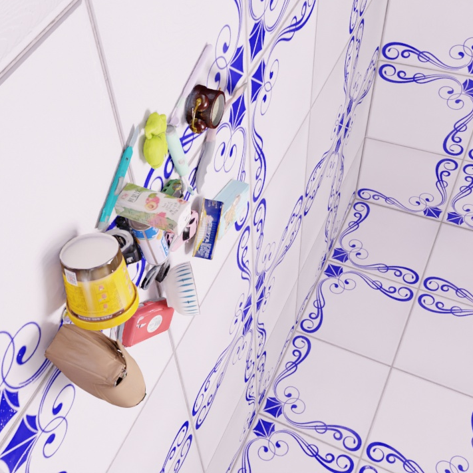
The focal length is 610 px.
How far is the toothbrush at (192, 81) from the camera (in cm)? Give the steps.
Edge pixels: (213, 48), (174, 127)
Physical size across the line of sight ~ 16.7 cm
Apparent size = sqrt((213 - 174)**2 + (127 - 48)**2) = 88 px
Depth = focal length * physical size / apparent size = 610 * 16.7 / 88 = 115.8 cm
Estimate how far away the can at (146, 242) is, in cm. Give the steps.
Edge pixels: (131, 219), (154, 265)
Physical size across the line of sight ~ 9.7 cm
Apparent size = sqrt((154 - 131)**2 + (265 - 219)**2) = 51 px
Depth = focal length * physical size / apparent size = 610 * 9.7 / 51 = 116.0 cm
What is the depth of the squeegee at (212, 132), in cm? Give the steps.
Edge pixels: (244, 80), (197, 192)
Physical size across the line of sight ~ 26.1 cm
Apparent size = sqrt((244 - 197)**2 + (192 - 80)**2) = 121 px
Depth = focal length * physical size / apparent size = 610 * 26.1 / 121 = 131.6 cm
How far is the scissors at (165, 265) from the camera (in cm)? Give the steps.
Edge pixels: (145, 230), (145, 289)
Physical size across the line of sight ~ 12.2 cm
Apparent size = 289 - 230 = 59 px
Depth = focal length * physical size / apparent size = 610 * 12.2 / 59 = 126.1 cm
